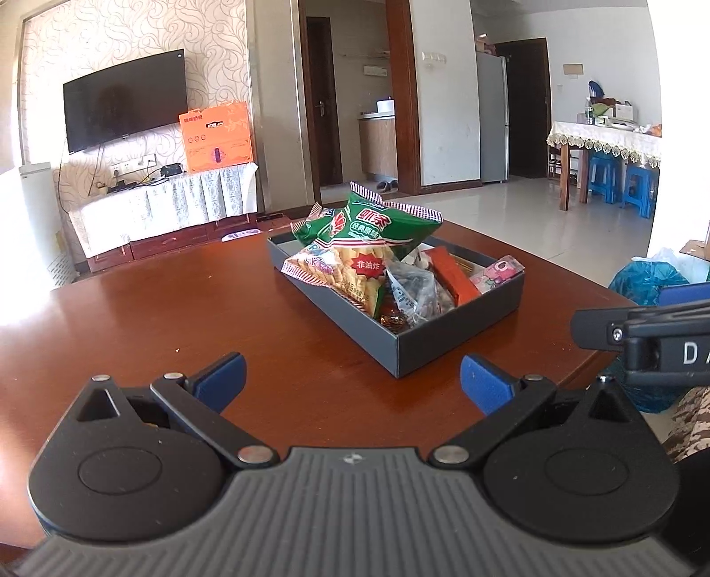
The pink packet at (x=497, y=271) is at a depth of thirty-one centimetres.
The orange bar at (x=453, y=275) has a depth from the camera of thirty-two centimetres.
As the crow flies, the table at (x=133, y=311) to the dark box at (x=462, y=329) is forty-one centimetres.
Measured from the camera, the yellow-windowed bag at (x=346, y=271) is twenty-eight centimetres away.
The green bag at (x=382, y=227) lies at a distance from point (x=214, y=102) of about two hundred twenty-seven centimetres.
Judging by eye, the green bag at (x=382, y=227) is twenty-nine centimetres from the camera.
From the viewpoint of this photo, point (x=386, y=156) is three hundred thirty-six centimetres away.
Of point (x=413, y=64) and the table at (x=133, y=311), the camera is closer to the table at (x=133, y=311).
